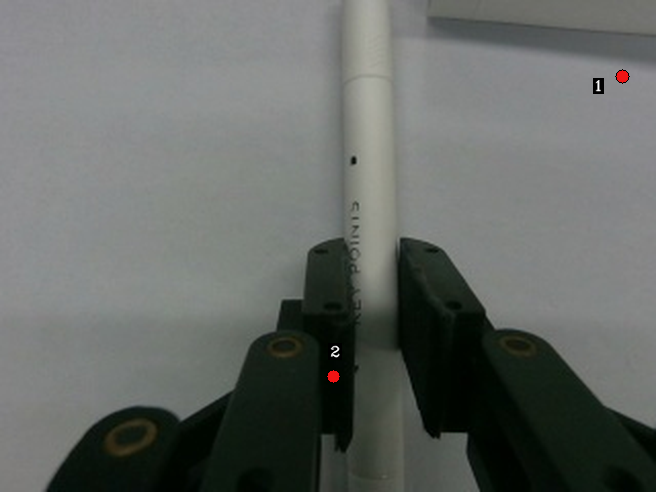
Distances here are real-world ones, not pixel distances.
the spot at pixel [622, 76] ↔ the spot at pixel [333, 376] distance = 4 inches
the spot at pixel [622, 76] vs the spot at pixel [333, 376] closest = The spot at pixel [333, 376]
